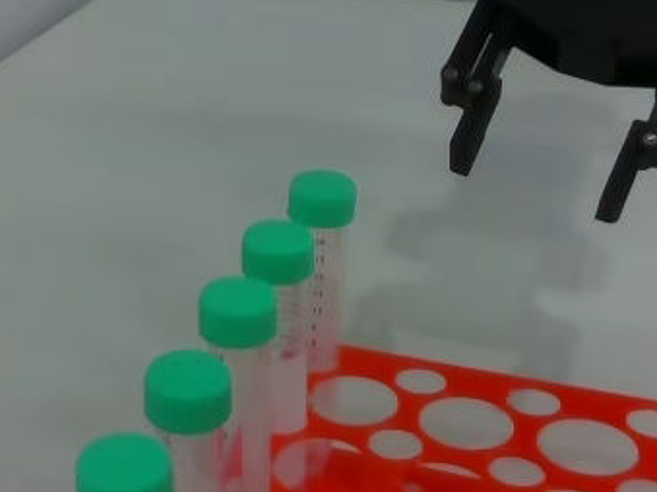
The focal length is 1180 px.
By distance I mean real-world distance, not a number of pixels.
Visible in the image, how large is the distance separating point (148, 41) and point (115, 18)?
0.206ft

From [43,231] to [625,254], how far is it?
283mm

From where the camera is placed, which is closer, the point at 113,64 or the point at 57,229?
the point at 57,229

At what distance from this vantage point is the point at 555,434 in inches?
17.65

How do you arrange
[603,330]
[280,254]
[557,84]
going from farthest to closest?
[557,84], [603,330], [280,254]

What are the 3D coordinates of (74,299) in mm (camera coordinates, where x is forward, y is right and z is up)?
(531, -116, -24)

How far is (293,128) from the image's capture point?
2.320 ft

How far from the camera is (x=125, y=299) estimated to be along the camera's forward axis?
53.2 centimetres

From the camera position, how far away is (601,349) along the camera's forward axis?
0.508 m

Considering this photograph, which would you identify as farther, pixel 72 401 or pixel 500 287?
pixel 500 287

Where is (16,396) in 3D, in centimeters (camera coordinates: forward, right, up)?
(46.3, -12.5, -6.0)

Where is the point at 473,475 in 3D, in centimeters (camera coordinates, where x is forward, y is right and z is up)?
(36.2, 4.4, -7.0)

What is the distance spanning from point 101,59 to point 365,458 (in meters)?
0.509

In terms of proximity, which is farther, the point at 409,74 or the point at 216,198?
the point at 409,74

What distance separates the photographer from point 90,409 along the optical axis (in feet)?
1.500

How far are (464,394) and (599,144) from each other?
342 millimetres

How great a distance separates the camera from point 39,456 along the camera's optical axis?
1.413 feet

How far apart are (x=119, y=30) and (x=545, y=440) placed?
0.527 meters

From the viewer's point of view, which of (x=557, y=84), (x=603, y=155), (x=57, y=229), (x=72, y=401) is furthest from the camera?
(x=557, y=84)

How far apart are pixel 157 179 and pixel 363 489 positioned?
0.325 meters

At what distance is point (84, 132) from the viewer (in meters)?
0.698

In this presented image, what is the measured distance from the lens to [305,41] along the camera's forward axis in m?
0.844

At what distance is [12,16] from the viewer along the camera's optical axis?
0.822 meters
